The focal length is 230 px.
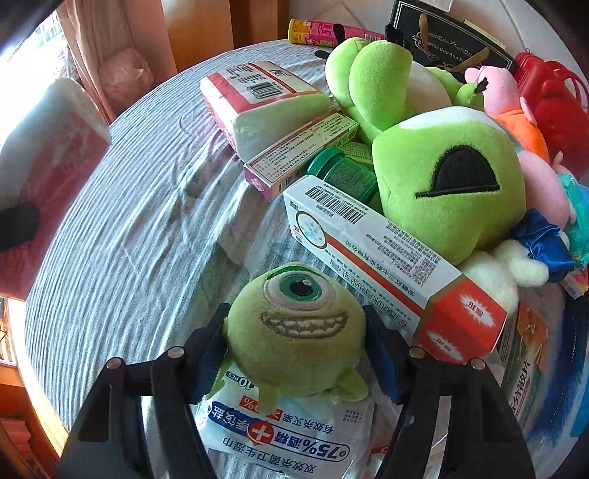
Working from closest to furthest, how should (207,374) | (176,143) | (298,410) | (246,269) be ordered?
(207,374), (298,410), (246,269), (176,143)

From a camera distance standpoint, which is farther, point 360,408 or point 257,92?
point 257,92

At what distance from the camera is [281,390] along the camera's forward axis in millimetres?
79

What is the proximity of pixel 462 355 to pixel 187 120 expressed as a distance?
32.9 centimetres

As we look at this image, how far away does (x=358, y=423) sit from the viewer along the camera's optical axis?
0.095m

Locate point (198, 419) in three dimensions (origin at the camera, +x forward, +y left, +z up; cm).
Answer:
(9.5, 5.5, -9.8)

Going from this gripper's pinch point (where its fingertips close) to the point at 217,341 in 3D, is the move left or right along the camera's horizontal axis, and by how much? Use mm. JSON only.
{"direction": "left", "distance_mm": 34}

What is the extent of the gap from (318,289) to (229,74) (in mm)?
224

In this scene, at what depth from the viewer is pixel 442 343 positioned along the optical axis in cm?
8.6

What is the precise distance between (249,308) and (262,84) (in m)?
0.184

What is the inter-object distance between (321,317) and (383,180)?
8.5cm

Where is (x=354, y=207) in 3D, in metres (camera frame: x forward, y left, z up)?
(0.114, -0.031, 0.022)

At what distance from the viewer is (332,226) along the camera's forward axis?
4.36 inches

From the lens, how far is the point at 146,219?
0.164 m

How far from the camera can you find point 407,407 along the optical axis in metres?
0.049

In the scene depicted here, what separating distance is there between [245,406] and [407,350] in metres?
0.085

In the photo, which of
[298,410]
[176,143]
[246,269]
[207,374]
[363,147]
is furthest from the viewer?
[176,143]

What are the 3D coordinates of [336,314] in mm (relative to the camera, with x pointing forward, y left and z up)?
(91, -18, -27)

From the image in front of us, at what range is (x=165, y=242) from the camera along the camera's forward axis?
156mm

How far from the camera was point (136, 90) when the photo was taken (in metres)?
0.647

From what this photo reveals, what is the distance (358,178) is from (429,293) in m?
0.085

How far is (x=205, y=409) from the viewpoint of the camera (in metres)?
0.098

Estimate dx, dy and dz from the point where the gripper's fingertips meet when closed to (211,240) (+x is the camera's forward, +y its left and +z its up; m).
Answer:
(0.024, 0.059, 0.043)

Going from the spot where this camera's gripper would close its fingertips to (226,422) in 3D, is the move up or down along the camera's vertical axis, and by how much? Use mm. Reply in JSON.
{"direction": "down", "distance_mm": 54}

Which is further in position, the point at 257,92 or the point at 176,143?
the point at 176,143

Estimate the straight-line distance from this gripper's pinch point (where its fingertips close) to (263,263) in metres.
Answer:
0.042

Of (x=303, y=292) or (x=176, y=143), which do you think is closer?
(x=303, y=292)
